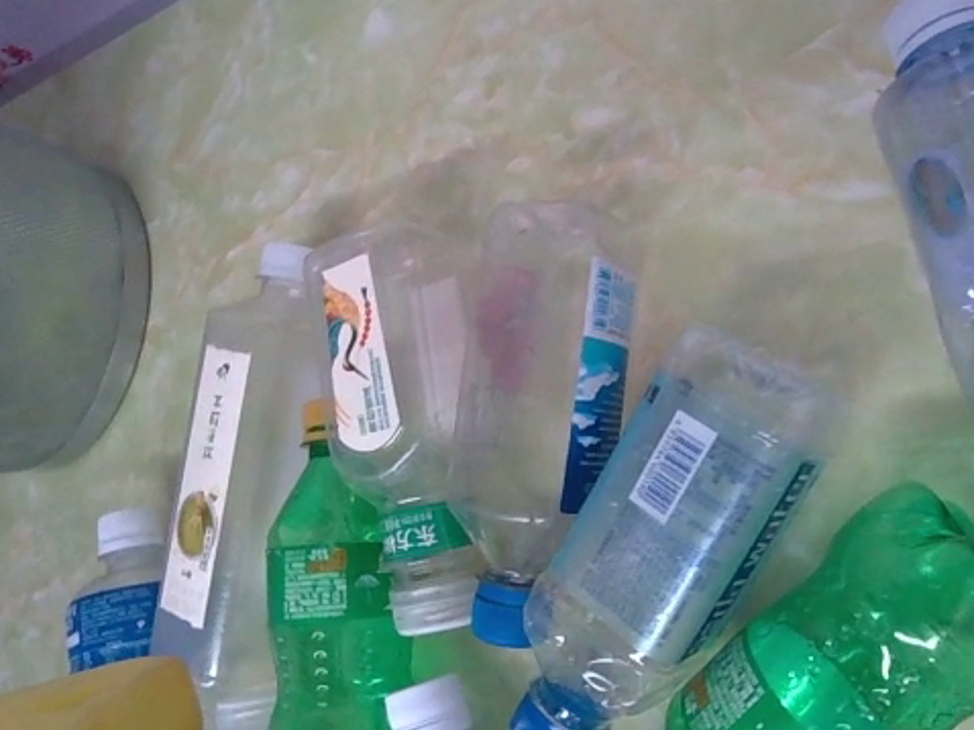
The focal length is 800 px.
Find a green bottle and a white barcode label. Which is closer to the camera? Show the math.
Green bottle: pixel (807, 722), depth: about 21.4 cm
White barcode label: pixel (681, 451), depth: about 24.3 cm
Depths: 21.4 < 24.3
Closer: green bottle
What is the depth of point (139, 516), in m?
0.420
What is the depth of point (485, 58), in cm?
37.7
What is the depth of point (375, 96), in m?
0.412
